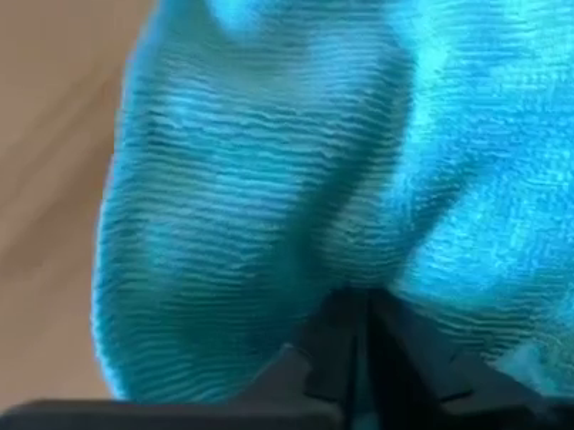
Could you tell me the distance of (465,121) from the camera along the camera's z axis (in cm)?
9.1

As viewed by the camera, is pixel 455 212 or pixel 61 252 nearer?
pixel 455 212

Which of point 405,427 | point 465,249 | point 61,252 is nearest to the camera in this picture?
point 405,427

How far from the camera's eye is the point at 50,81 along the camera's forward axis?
0.124m

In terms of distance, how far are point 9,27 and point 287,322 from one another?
0.333 feet

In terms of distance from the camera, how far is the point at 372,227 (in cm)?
9.6

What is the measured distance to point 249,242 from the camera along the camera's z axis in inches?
3.67

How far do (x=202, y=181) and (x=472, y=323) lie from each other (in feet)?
0.202

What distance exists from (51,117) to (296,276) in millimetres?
78

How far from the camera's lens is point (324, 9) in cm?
10.1

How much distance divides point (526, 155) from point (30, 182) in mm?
121

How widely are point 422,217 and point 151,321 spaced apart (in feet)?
0.192

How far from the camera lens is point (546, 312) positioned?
0.288 ft

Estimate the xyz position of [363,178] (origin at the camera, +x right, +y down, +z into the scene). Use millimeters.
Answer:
(16, -8, 97)

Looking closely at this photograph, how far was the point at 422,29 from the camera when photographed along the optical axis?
98 millimetres

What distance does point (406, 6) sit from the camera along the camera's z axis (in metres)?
0.100

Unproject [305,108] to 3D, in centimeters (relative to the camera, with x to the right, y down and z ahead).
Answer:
(0.4, -2.1, 9.4)

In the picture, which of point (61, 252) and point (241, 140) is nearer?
point (241, 140)

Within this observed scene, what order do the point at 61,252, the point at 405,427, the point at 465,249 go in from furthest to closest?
the point at 61,252
the point at 465,249
the point at 405,427

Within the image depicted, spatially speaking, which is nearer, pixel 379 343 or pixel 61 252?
pixel 379 343

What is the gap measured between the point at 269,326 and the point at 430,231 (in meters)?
0.040

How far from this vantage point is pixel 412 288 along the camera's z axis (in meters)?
0.096

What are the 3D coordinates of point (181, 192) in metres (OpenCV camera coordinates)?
(-0.020, -0.004, 0.092)
